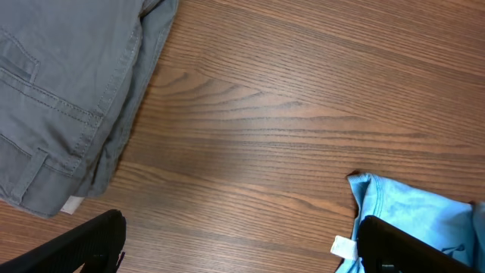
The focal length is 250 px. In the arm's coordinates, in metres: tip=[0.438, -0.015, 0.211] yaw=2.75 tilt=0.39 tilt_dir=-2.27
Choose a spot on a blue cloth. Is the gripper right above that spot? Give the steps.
Blue cloth: pixel (442, 220)
Going straight down, the gripper lands at: (220, 149)
Error right in the picture ~ 0.319 m
Error up in the picture ~ -0.103 m
Picture right, in the arm's axes = (cos(yaw), sin(yaw)) = (cos(2.75), sin(2.75)) = (-0.924, 0.382)
Picture up, in the arm's axes = (-sin(yaw), cos(yaw)) = (-0.382, -0.924)
Move = error right * picture right + error up * picture up = 0.319 * (-0.924, 0.382) + (-0.103) * (-0.382, -0.924) = (-0.255, 0.217) m
Target = tip + move = (0.438, -0.015) + (-0.255, 0.217) = (0.183, 0.202) m
Length of the move = sqrt((-0.255)**2 + 0.217**2) = 0.335 m
Lined up (within 0.02 m)? 0.335 >= 0.02, so no
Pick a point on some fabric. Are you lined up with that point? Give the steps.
Fabric: pixel (81, 46)
Going straight down, the gripper lands at: (220, 149)
Error right in the picture ~ -0.116 m
Error up in the picture ~ 0.096 m
Picture right, in the arm's axes = (cos(yaw), sin(yaw)) = (cos(2.75), sin(2.75)) = (-0.924, 0.382)
Picture up, in the arm's axes = (-sin(yaw), cos(yaw)) = (-0.382, -0.924)
Move = error right * picture right + error up * picture up = -0.116 * (-0.924, 0.382) + 0.096 * (-0.382, -0.924) = (0.071, -0.133) m
Target = tip + move = (0.438, -0.015) + (0.071, -0.133) = (0.509, -0.148) m
Length of the move = sqrt(0.071**2 + (-0.133)**2) = 0.151 m
Lined up (within 0.02 m)? 0.151 >= 0.02, so no
